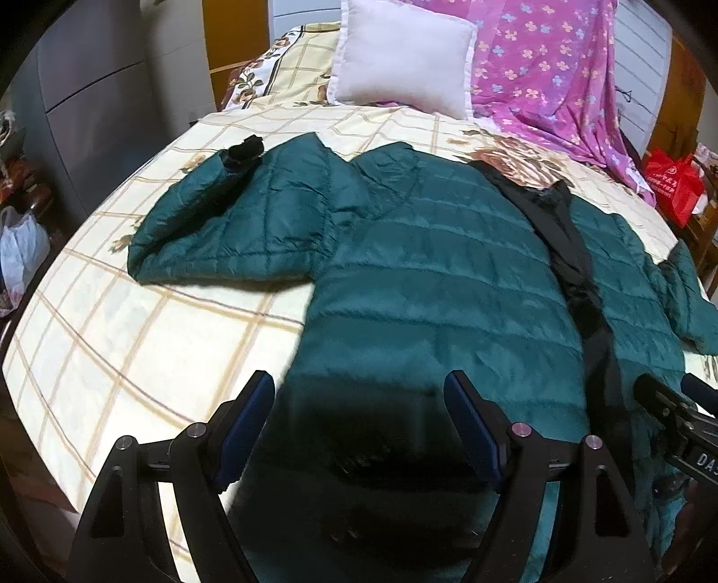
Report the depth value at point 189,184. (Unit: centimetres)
19.2 centimetres from the camera.
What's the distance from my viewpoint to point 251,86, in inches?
24.8 inches or so.
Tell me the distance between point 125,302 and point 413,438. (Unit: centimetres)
approx 29.4 centimetres
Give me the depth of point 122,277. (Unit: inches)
The depth is 9.1 inches.
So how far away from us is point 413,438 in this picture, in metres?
0.131 metres.
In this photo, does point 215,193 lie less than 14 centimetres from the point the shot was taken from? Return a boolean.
false
